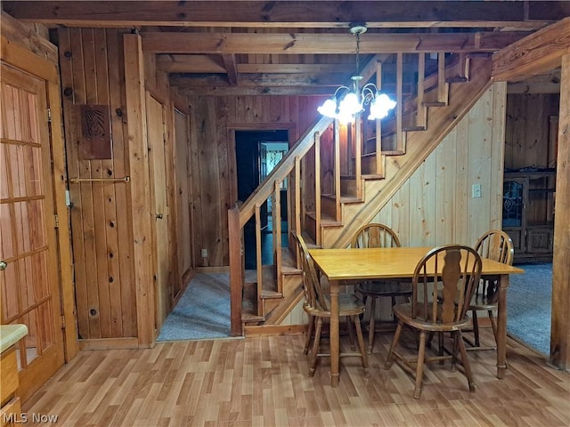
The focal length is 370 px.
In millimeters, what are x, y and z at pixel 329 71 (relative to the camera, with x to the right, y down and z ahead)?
(513, -1652, 4324)

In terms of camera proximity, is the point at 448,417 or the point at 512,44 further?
the point at 512,44

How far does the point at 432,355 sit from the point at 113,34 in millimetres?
3433

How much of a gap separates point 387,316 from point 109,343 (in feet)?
7.86

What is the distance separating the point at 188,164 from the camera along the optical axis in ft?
16.8

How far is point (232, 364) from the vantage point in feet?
8.93

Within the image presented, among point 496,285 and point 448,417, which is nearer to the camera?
point 448,417

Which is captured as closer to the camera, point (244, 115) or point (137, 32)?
point (137, 32)

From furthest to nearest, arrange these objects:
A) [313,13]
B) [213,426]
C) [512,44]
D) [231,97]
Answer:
[231,97] > [512,44] > [313,13] > [213,426]

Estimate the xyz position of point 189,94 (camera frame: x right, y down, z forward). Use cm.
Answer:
(-122, -152, 474)

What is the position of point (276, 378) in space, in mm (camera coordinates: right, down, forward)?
(-57, 1117, 2514)

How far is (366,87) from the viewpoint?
9.28ft

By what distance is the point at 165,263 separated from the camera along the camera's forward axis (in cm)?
371

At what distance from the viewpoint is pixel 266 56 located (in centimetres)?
425

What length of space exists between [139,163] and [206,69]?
1365mm

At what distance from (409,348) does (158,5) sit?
120 inches

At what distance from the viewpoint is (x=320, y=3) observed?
2.43 metres

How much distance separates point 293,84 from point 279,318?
2.77m

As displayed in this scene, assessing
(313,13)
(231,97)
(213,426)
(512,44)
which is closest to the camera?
(213,426)

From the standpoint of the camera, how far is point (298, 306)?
10.5ft

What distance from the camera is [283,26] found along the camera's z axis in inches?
97.8

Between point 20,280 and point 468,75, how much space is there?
148 inches

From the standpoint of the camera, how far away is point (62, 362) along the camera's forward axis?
2.75 metres
